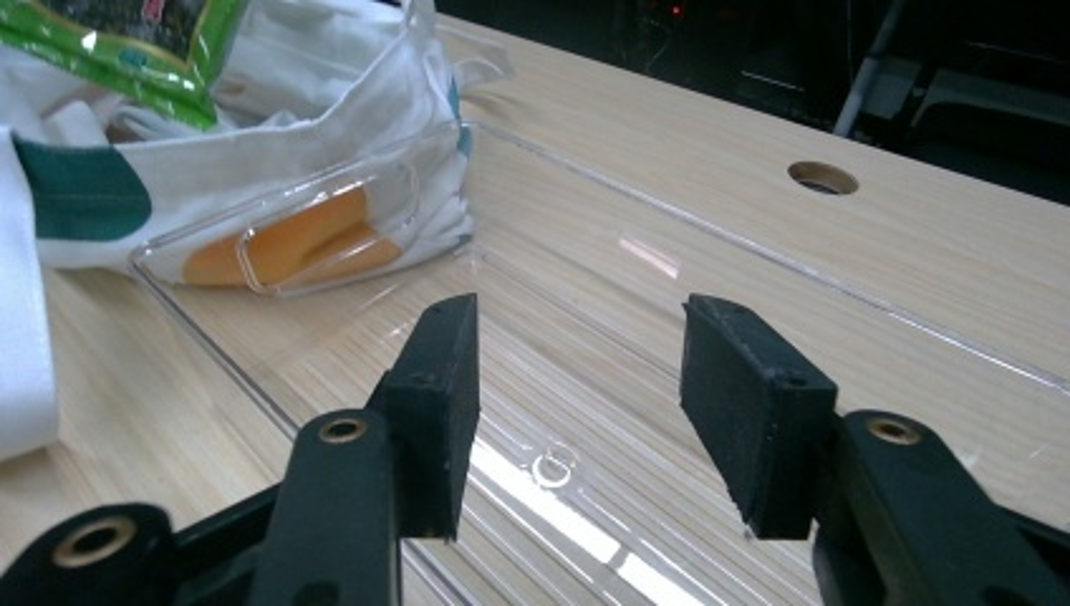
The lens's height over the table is 192 millimeters.
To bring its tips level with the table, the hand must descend 112 millimeters.
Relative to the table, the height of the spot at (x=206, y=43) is 102 millimeters.
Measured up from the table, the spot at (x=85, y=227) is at 50 millimeters.
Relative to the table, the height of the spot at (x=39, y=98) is 46 millimeters.
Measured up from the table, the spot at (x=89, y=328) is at 0 millimeters.
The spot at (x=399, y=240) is 21 millimeters above the table.
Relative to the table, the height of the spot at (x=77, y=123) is 36 millimeters.
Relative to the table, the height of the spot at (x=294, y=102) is 37 millimeters.
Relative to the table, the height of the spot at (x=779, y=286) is 0 millimeters.
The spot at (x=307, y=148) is 90 millimeters above the table.
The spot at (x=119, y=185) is 75 millimeters above the table.
